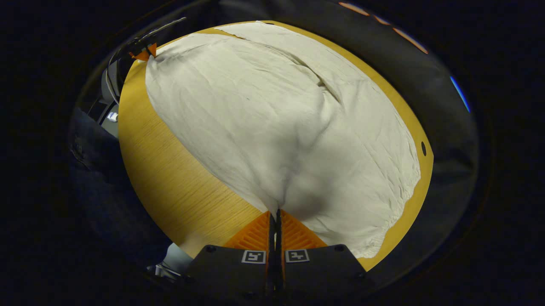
Point 330,99 lies at roughly 18 centimeters from the camera.
A string stretched from point 251,227 to point 314,151 would measure 12 centimeters.
The distance from the camera to point 356,205 comes out to 16 centimeters.
Point 314,151 has a depth from the camera of 16 centimeters.
Looking at point 251,227 and point 179,147, the camera sits closer to point 251,227.
